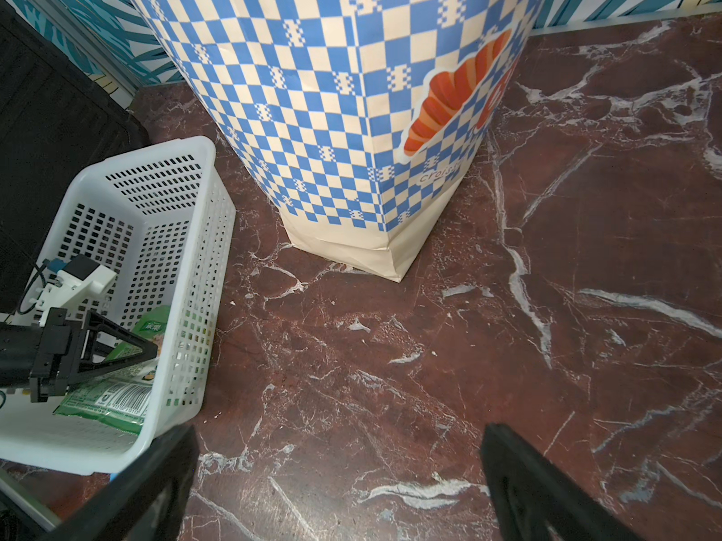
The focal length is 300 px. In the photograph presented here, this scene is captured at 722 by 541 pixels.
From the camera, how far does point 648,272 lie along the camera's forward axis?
0.299 meters

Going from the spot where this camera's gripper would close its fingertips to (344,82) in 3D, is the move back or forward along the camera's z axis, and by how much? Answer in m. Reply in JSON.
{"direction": "forward", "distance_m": 0.065}

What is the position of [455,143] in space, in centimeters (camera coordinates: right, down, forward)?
(6.5, -8.3, 21.8)

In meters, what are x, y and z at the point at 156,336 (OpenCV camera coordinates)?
(-0.268, 0.080, 0.376)

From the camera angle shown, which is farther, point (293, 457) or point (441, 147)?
point (293, 457)

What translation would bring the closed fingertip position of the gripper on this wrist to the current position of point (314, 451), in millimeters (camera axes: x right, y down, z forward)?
(-43, 127, 221)

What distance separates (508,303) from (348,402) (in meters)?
0.189

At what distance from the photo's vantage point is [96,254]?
0.428 meters

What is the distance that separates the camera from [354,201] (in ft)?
0.788

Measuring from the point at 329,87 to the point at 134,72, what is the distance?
31.35 inches

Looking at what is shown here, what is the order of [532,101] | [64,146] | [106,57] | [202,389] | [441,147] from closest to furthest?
[441,147]
[202,389]
[532,101]
[64,146]
[106,57]

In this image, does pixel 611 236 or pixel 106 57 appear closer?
pixel 611 236

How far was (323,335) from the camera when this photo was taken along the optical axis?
0.354 m

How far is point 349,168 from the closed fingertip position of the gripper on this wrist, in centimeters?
16.4

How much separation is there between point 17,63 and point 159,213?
0.246 meters

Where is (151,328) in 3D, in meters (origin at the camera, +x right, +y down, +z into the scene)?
(-0.280, 0.073, 0.383)

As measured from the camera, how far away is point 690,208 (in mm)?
308

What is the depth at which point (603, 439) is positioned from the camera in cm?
26.7

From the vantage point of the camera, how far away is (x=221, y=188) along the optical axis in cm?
38.7

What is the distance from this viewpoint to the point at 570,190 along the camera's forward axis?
1.116 ft

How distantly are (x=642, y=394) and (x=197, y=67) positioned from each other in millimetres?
407

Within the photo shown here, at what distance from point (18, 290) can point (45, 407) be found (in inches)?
8.22

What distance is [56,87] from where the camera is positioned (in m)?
0.418

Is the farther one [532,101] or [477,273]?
[532,101]

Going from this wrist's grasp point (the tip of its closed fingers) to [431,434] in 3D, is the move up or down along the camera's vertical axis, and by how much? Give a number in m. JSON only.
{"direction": "down", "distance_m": 0.096}

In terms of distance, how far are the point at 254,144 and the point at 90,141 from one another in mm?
462

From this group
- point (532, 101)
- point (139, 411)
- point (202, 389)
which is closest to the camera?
point (139, 411)
